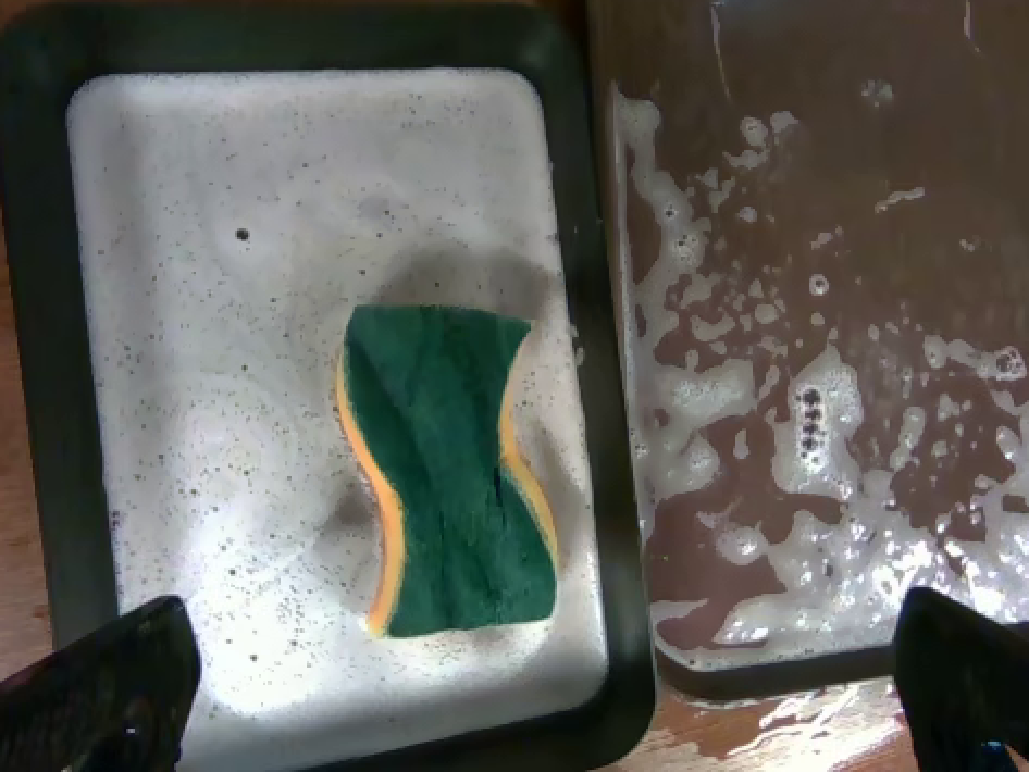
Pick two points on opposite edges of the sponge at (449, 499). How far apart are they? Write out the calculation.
Physical size: about 11.4 cm
Edge pixels: (426, 308), (465, 628)
Size in pixels = sqrt((465 - 426)^2 + (628 - 308)^2) = 322 px
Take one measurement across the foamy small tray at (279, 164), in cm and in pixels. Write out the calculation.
Physical size: about 20.8 cm
Edge pixels: (29, 418), (613, 355)
Size in pixels = sqrt((613 - 29)^2 + (418 - 355)^2) = 587 px
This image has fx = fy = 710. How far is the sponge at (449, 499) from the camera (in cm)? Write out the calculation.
Distance = focal length * physical size / size in pixels = 710 * 11.4 / 322 = 25.1 cm
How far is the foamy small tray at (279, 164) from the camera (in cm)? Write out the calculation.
Distance = focal length * physical size / size in pixels = 710 * 20.8 / 587 = 25.2 cm
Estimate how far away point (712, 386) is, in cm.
30.5
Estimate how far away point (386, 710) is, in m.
0.267
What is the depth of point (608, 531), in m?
0.286
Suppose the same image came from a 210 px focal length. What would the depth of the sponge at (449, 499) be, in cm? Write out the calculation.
Distance = focal length * physical size / size in pixels = 210 * 11.4 / 322 = 7.4 cm
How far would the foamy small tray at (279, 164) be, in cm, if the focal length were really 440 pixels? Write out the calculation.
Distance = focal length * physical size / size in pixels = 440 * 20.8 / 587 = 15.6 cm
